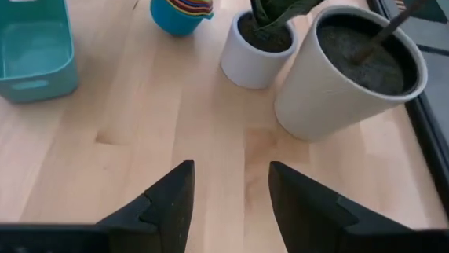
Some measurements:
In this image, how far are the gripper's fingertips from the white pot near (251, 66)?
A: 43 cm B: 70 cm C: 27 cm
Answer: C
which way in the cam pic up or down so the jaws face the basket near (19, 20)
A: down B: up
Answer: B
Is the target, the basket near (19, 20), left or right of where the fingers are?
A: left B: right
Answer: A
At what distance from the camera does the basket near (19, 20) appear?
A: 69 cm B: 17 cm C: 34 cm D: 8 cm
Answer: C
